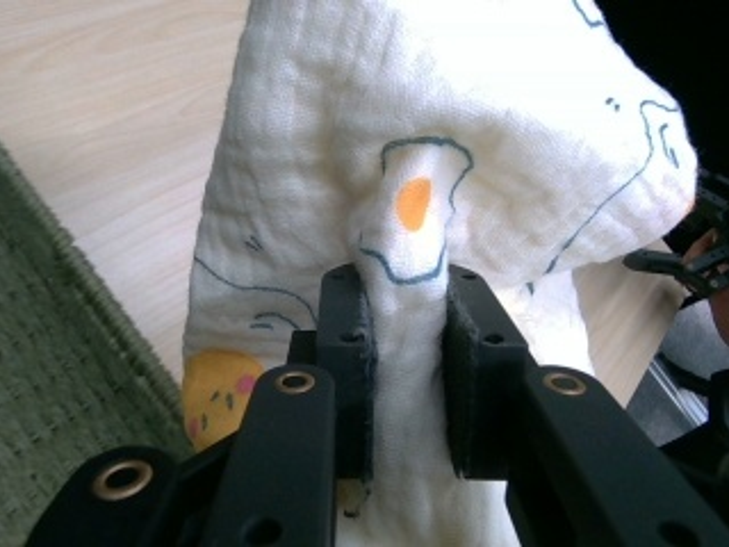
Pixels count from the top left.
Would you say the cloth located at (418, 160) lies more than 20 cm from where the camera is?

no

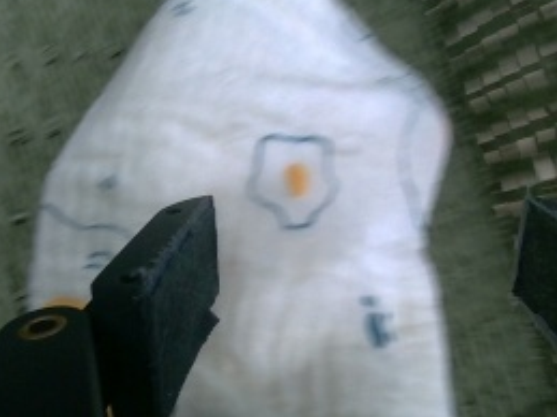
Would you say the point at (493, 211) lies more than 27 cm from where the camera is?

no

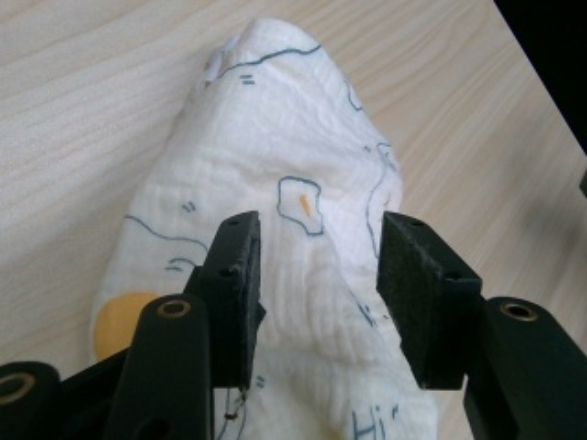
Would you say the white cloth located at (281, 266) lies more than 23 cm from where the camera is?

no

